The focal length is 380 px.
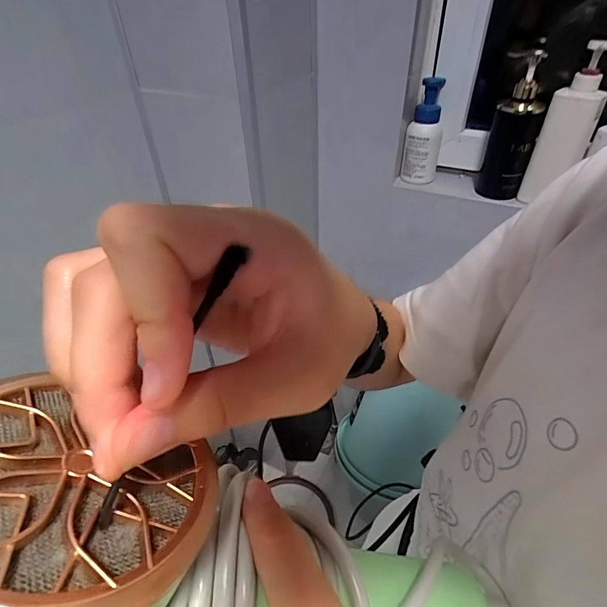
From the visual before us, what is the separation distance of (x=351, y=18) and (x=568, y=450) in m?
0.82

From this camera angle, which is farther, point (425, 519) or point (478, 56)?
point (478, 56)

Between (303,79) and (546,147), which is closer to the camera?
(546,147)

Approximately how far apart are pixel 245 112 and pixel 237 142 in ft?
0.23

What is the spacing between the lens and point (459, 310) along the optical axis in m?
0.27

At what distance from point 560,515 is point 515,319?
0.11 meters

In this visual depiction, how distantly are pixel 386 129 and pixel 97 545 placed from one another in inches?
45.19

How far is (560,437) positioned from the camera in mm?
173

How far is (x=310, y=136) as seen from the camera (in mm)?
1001

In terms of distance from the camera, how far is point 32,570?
8.4cm

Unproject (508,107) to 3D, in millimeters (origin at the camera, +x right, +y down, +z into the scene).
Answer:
(348, -333, 653)

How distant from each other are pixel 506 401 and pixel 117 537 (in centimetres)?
19.5

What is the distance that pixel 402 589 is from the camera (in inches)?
6.19

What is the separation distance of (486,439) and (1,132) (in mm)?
909

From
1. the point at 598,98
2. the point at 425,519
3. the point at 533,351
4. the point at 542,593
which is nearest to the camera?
the point at 542,593

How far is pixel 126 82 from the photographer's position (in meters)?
0.68

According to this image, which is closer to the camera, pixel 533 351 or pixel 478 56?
pixel 533 351

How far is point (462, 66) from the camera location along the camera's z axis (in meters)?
0.70

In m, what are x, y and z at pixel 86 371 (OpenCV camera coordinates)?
(-0.050, 0.016, 0.089)

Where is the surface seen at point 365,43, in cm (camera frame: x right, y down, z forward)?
(13.0, -54.4, 80.5)

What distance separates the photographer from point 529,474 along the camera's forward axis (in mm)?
183

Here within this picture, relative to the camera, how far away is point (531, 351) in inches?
8.24

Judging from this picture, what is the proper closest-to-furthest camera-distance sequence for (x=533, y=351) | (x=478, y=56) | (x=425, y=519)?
(x=533, y=351), (x=425, y=519), (x=478, y=56)
